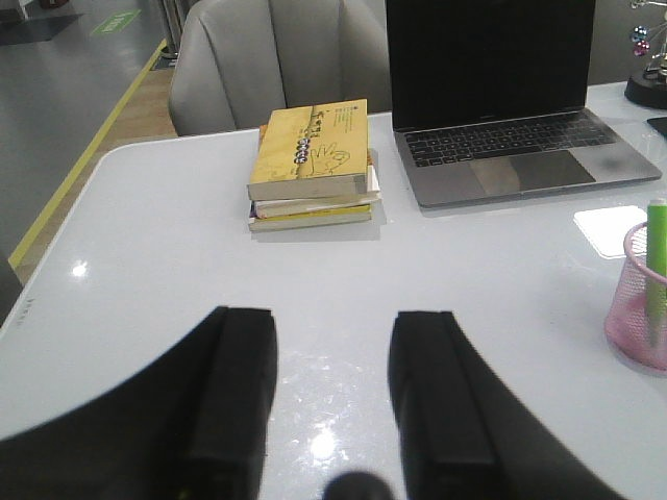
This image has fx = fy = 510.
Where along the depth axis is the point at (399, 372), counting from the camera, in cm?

9.8 cm

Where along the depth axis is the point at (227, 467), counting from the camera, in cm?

7.3 cm

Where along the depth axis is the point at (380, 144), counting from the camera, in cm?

78.9 cm

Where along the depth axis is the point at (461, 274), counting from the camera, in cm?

54.2 cm

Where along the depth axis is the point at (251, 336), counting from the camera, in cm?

10.2 cm

